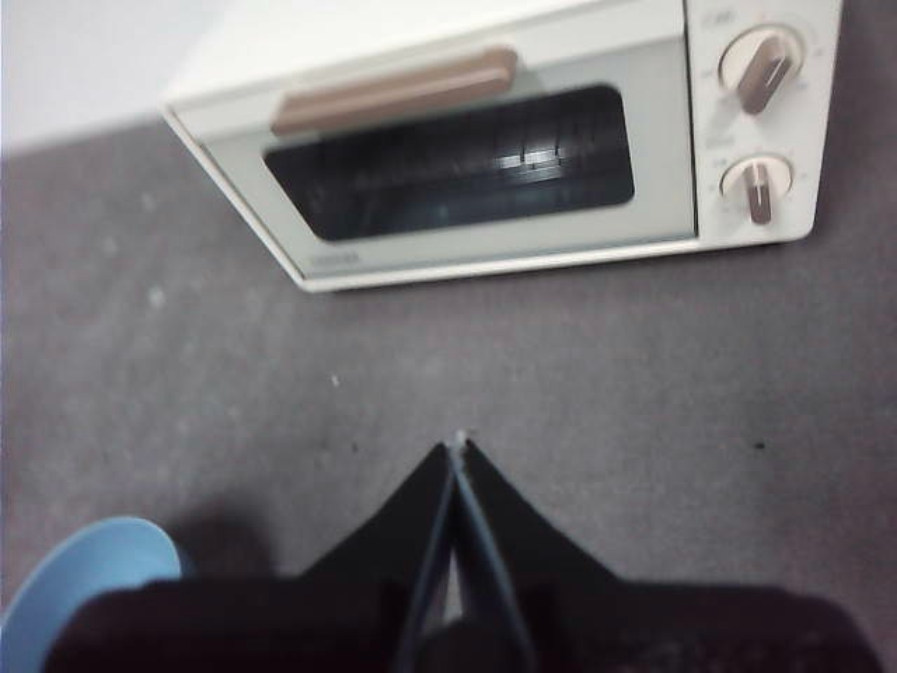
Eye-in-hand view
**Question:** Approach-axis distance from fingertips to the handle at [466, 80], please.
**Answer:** 20.7 centimetres

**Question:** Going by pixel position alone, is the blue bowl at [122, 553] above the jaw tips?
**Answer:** no

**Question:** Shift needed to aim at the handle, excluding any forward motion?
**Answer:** 0.4 centimetres right / 7.6 centimetres up

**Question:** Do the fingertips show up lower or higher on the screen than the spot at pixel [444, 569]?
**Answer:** higher

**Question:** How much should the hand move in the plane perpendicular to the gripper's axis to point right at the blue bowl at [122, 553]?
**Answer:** 20.4 centimetres left / 19.1 centimetres down

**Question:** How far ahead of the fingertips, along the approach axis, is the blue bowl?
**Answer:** 19.7 centimetres

